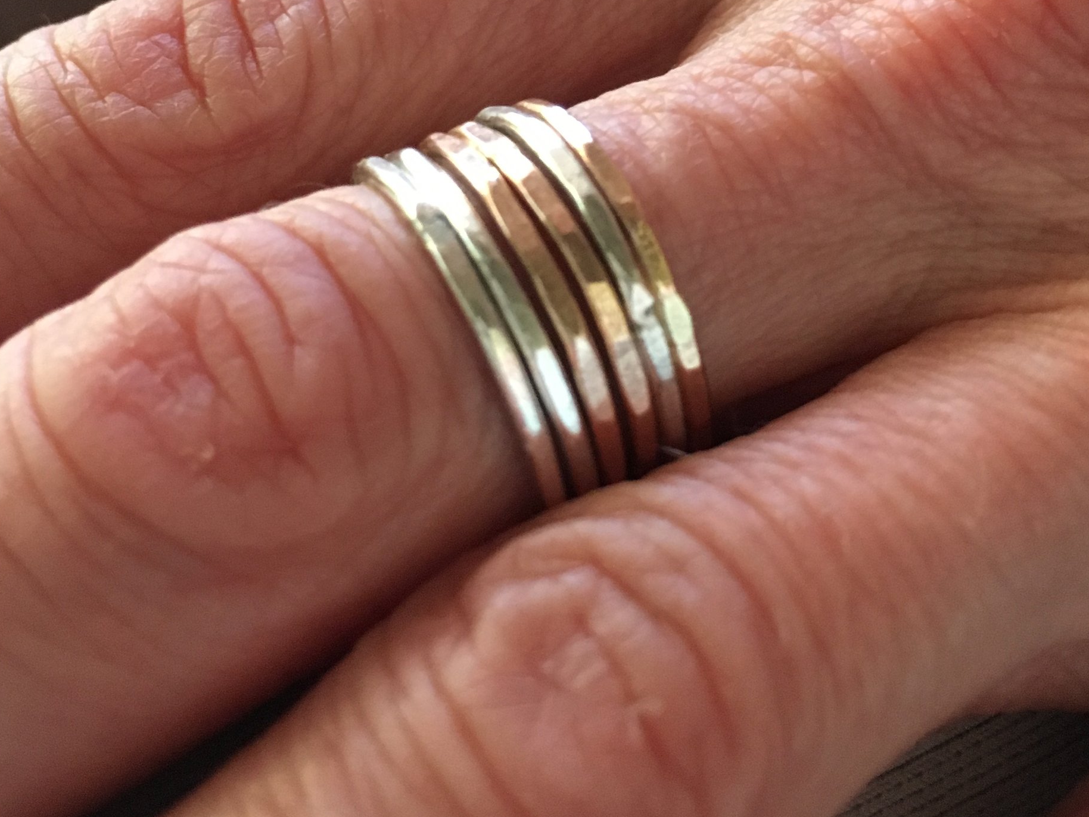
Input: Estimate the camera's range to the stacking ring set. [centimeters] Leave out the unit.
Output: 10.1
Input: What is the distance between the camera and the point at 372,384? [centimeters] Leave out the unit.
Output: 9.9
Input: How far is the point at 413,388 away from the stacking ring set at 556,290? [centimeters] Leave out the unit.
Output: 0.8
